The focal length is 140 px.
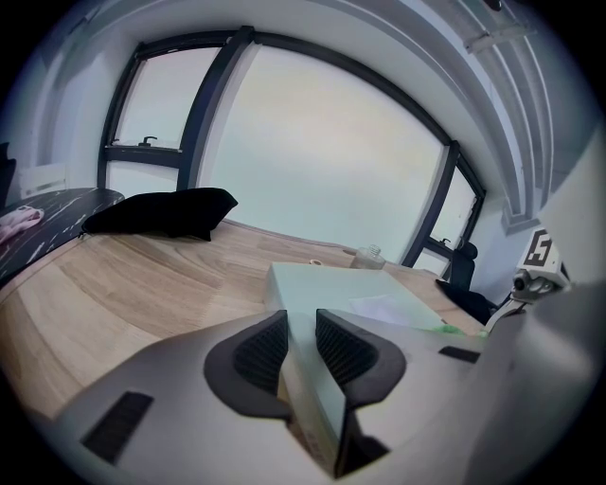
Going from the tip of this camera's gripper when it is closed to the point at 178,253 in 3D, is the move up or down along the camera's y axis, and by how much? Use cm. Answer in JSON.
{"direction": "up", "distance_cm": 3.6}

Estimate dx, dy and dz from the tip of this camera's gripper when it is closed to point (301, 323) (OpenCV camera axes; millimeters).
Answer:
(-9, 15, 2)

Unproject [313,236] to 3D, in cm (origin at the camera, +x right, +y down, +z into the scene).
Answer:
(6.9, -4.2, 89.3)

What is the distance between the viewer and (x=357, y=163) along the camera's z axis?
740 millimetres

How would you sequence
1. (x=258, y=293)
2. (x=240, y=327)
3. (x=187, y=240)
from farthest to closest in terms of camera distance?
1. (x=187, y=240)
2. (x=258, y=293)
3. (x=240, y=327)

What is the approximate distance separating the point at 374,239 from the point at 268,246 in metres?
0.852

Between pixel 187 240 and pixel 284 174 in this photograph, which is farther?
pixel 284 174

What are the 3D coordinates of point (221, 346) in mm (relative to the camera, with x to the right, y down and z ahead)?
(-43, 54, 59)

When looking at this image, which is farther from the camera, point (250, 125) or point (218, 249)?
point (250, 125)

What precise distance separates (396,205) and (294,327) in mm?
1050

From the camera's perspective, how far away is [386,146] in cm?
70.7

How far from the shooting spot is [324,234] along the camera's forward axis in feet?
2.932

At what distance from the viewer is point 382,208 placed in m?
0.865

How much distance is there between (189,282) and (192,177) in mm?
740

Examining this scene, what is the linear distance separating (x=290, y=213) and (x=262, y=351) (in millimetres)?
782

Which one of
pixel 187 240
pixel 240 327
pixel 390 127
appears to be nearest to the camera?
pixel 240 327

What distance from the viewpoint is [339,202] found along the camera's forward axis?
82.3cm

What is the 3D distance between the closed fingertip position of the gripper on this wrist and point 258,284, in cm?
12.6

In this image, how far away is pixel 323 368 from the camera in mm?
94

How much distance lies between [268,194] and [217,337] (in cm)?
78.3

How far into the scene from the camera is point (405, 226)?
0.939 metres

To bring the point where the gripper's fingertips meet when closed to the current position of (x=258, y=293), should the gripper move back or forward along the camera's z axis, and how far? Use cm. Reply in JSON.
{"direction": "forward", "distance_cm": 8.3}

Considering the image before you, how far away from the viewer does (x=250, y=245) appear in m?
0.308

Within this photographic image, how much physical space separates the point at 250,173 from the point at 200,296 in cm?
73.1

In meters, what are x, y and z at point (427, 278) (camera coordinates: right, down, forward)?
(0.595, 0.168, 0.547)

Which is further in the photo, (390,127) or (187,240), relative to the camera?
(390,127)

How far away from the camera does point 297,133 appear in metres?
0.649
